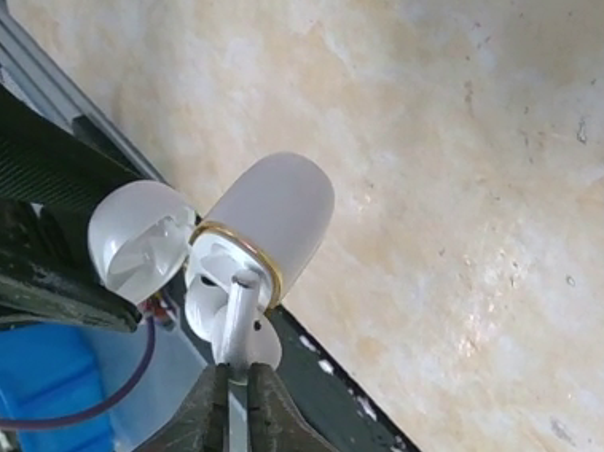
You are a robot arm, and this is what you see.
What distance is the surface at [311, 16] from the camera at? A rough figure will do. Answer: 11 in.
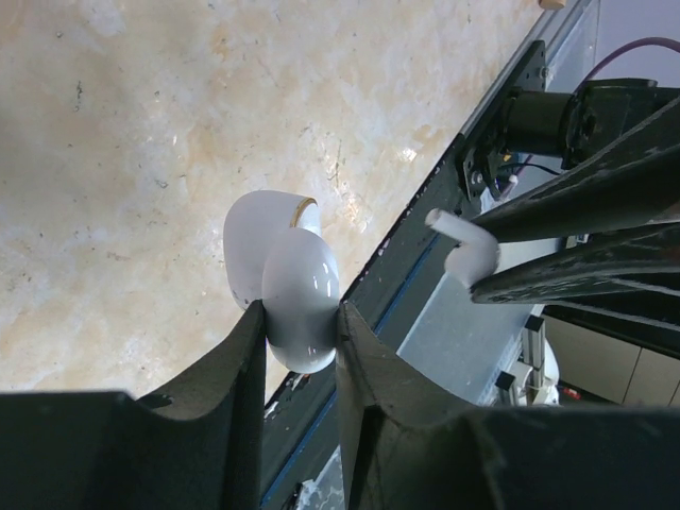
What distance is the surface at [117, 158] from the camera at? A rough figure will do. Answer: 7 in.
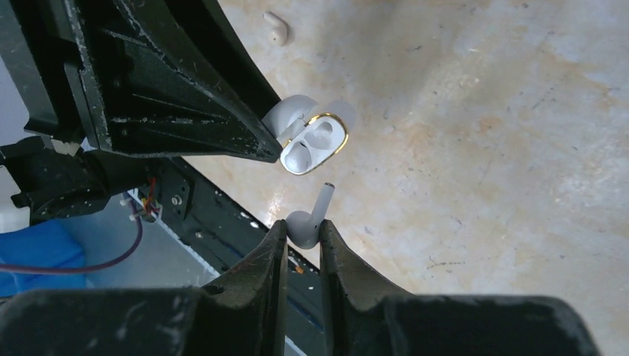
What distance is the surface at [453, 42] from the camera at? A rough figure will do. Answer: 8 in.
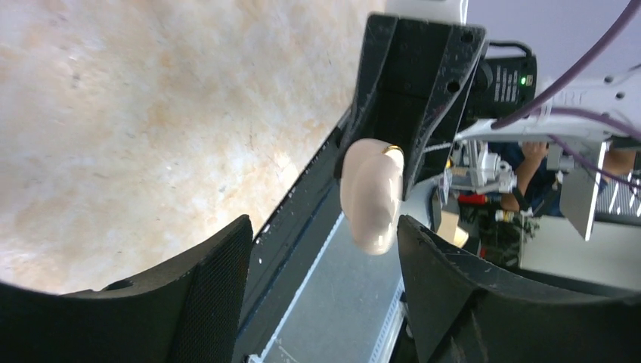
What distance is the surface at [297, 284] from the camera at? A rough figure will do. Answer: 18 in.
